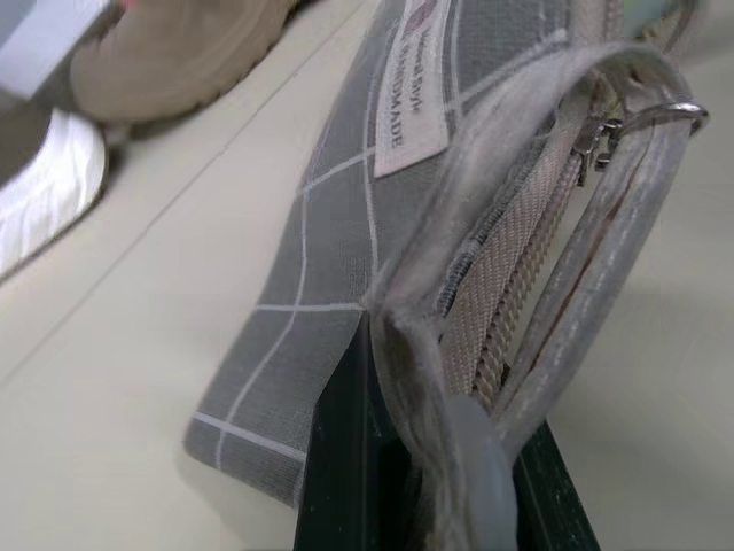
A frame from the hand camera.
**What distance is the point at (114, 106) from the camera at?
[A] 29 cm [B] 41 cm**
A

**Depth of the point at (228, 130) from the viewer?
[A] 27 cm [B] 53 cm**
A

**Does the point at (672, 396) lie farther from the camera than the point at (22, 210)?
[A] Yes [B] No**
B

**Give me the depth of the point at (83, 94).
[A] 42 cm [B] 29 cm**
B

